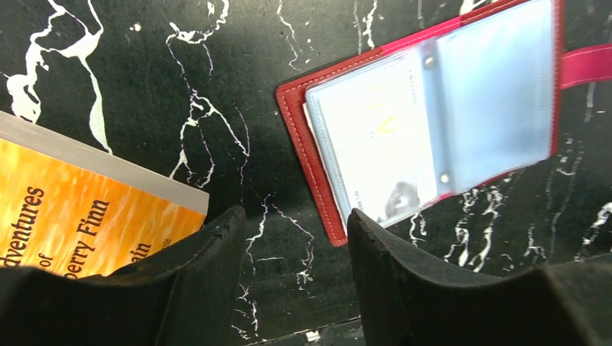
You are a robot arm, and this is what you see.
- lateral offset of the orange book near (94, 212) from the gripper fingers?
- It comes to 3.5 inches to the left.
